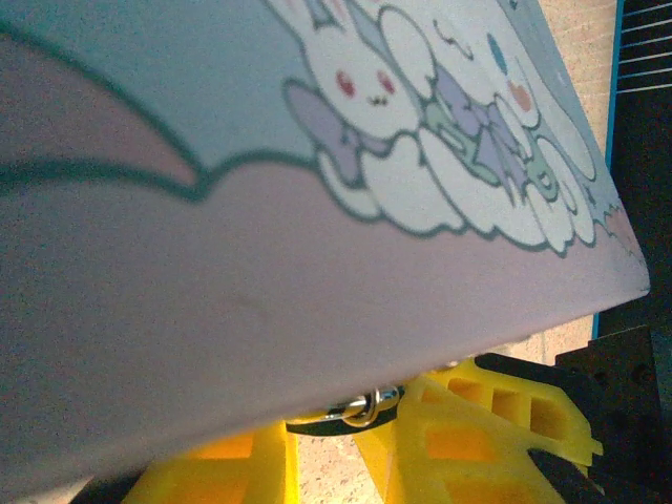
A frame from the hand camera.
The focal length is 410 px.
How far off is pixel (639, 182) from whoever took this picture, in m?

0.539 metres

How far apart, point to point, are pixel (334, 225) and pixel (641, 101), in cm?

64.5 centimetres

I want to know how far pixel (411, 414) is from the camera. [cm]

7.3 centimetres

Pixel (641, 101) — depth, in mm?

521 millimetres

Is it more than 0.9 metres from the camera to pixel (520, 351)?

No

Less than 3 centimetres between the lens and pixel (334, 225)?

No

